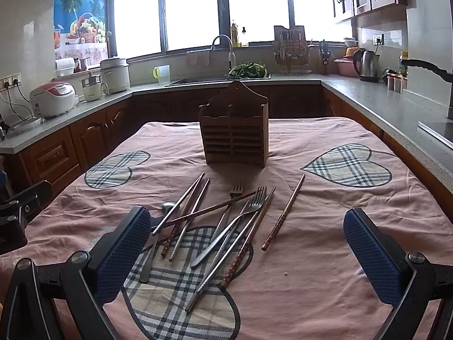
**Were the brown chopstick at (231, 201) and the kettle swapped, would the camera then see the kettle to the left or right of the brown chopstick at (231, 201)?**
Left

**If a tool must reach the wooden chopstick at (237, 260) from the side not facing the kettle, is that right or left, from the camera's view?**
Left

**If a cord tied at the lens exactly reached the kettle, would it be too short for the brown chopstick at (231, 201)?**
No

**Which fits the blank to make this false, farther from or closer to: 'the brown chopstick at (231, 201) is ___ the camera than the kettle'?**
Farther from

**With y measured upward from the image's bottom edge, which of the brown chopstick at (231, 201) or the kettle comes first when sorting by y ascending?**
The brown chopstick

